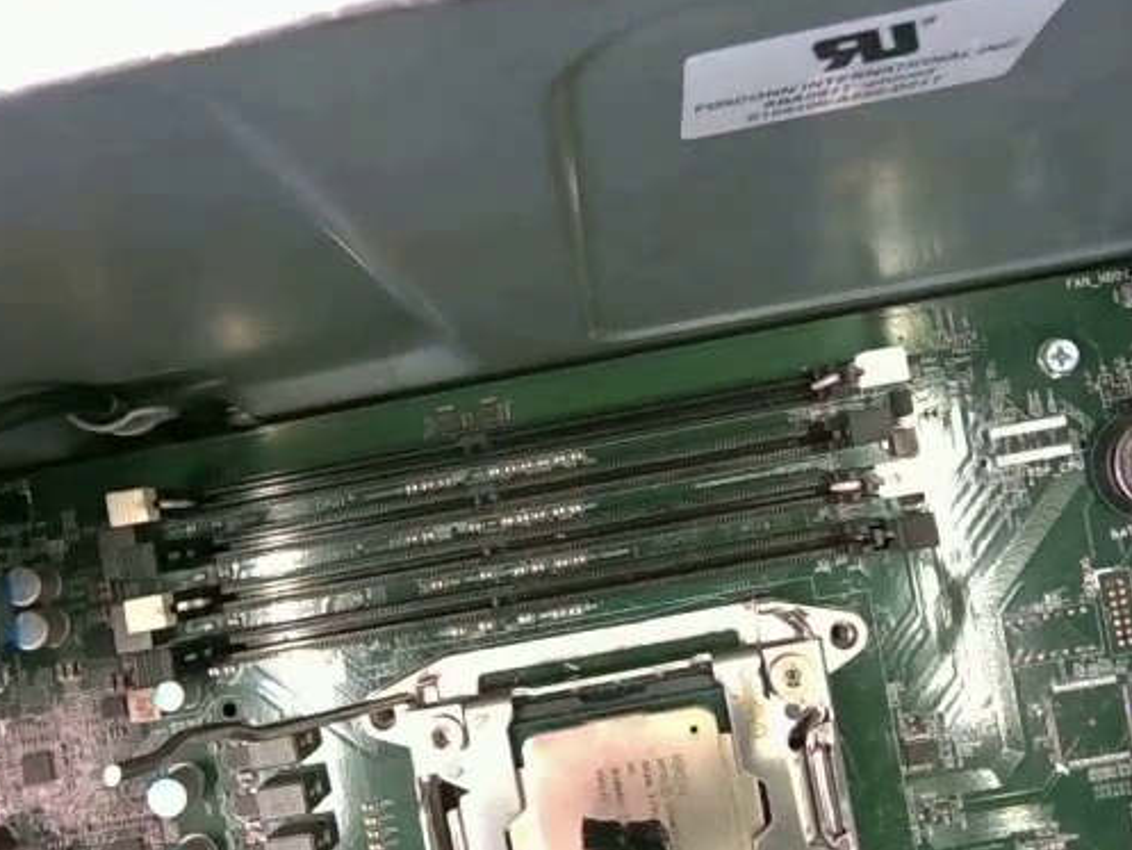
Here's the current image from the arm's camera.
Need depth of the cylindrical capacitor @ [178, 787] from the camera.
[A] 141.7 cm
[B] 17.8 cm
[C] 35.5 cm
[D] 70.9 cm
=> B
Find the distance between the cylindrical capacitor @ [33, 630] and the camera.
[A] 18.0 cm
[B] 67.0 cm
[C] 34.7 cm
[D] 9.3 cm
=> A
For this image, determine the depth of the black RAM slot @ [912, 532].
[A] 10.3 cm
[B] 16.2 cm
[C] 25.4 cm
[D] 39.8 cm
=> B
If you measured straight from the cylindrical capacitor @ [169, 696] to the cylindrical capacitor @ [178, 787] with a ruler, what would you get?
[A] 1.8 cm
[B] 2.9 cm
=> A
